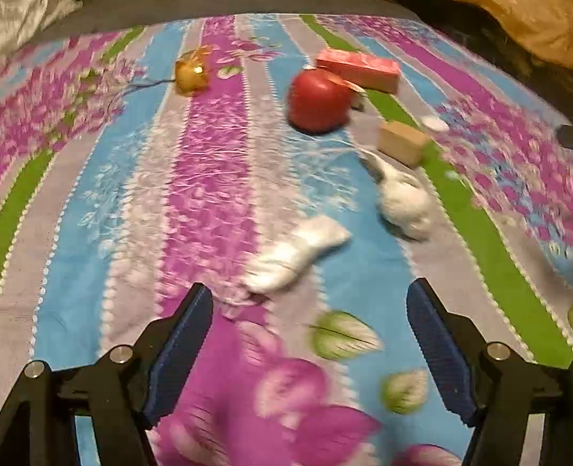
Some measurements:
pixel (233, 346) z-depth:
20 centimeters.
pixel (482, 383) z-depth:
6 centimeters.
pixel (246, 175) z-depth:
30 centimeters.
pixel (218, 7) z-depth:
79 centimeters.
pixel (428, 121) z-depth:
39 centimeters.
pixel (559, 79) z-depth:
100 centimeters.
